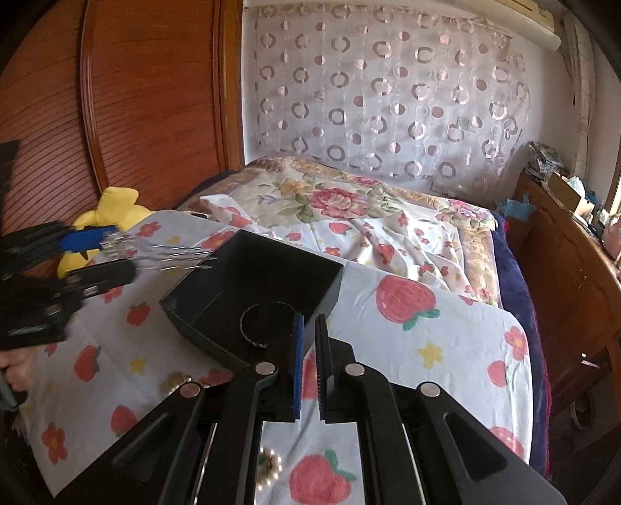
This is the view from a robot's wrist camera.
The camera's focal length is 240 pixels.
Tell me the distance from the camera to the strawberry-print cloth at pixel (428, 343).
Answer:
223 millimeters
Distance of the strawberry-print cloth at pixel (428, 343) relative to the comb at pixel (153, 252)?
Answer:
399 millimeters
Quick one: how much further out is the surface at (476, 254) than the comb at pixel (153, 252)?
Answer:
457 millimeters
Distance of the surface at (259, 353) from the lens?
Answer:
211 millimeters
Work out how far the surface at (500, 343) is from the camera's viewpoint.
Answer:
211 millimeters
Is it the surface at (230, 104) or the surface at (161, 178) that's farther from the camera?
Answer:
the surface at (230, 104)
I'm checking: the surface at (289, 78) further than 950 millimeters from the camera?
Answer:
yep
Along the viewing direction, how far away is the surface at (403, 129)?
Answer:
1611 millimeters
